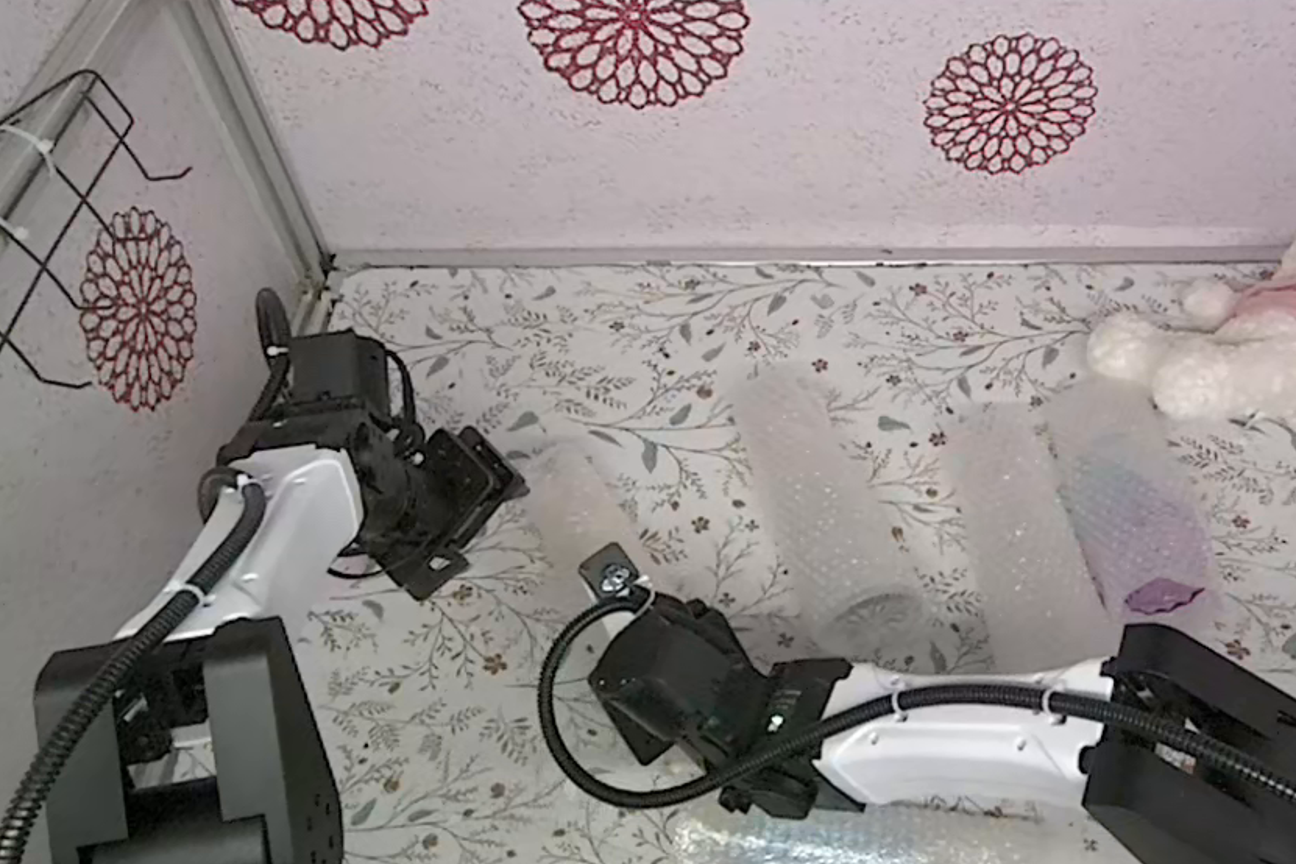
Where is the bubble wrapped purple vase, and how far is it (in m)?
(1137, 513), 0.930 m
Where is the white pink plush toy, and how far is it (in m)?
(1254, 354), 1.010 m
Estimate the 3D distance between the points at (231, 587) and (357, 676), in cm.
46.3
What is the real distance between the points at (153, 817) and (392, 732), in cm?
45.7
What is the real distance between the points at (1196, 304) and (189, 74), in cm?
97.7
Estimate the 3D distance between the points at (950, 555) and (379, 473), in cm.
50.4
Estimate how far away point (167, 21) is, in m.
1.019
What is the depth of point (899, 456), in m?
1.082
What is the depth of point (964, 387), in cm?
113.3
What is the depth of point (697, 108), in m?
1.139
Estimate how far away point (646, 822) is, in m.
0.860
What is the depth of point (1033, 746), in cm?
54.0
